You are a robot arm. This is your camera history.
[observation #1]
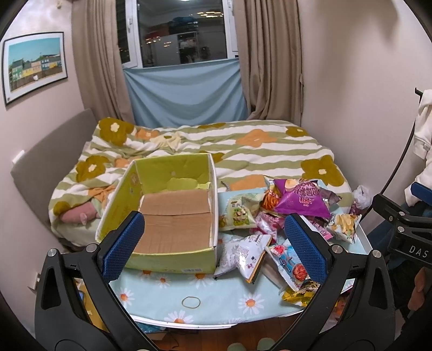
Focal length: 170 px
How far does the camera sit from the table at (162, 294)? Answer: 27.3 centimeters
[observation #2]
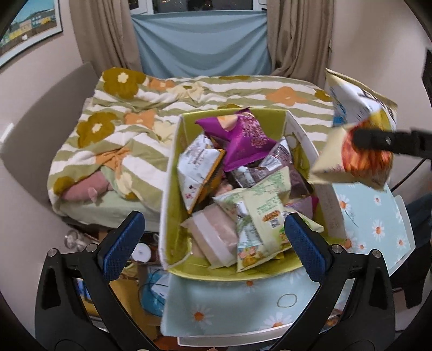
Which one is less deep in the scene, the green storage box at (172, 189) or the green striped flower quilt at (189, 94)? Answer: the green storage box
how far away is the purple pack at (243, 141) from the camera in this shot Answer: 25.5 centimeters
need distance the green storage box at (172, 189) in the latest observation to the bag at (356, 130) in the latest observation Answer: 25.3 centimeters
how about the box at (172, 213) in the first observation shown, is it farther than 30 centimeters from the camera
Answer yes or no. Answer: yes
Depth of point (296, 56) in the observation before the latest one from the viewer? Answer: 116.5 centimeters
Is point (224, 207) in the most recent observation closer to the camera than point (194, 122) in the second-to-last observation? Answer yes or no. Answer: yes
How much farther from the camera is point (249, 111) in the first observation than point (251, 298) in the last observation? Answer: 130.6 centimeters
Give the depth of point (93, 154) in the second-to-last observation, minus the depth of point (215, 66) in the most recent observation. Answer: -32.7 centimeters
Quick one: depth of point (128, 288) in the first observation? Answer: 27.4 centimeters
